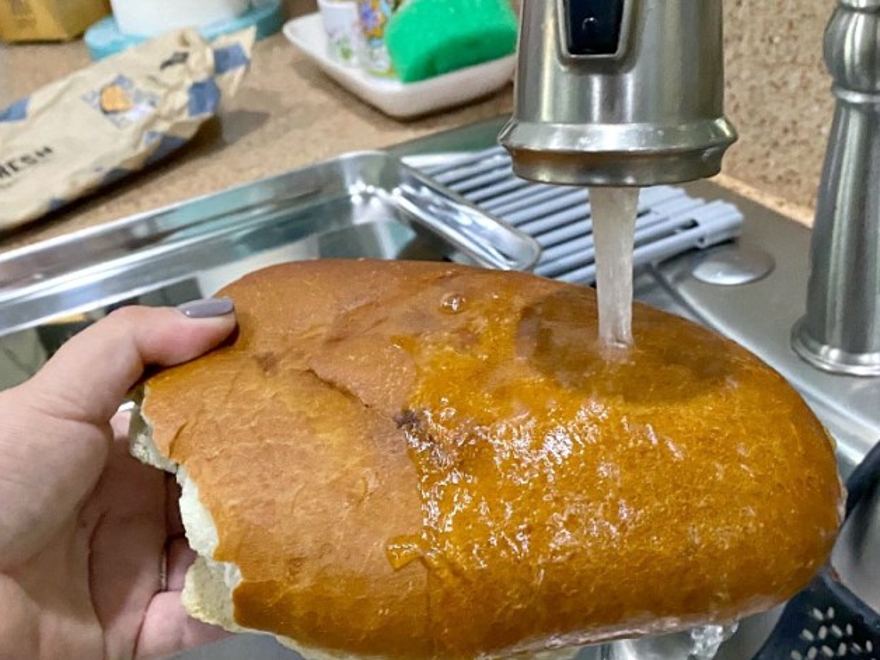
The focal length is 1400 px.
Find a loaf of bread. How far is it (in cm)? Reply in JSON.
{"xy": [478, 472], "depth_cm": 48.7}
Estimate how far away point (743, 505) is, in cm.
47.8
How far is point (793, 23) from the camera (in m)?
0.722
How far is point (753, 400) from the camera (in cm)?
49.8
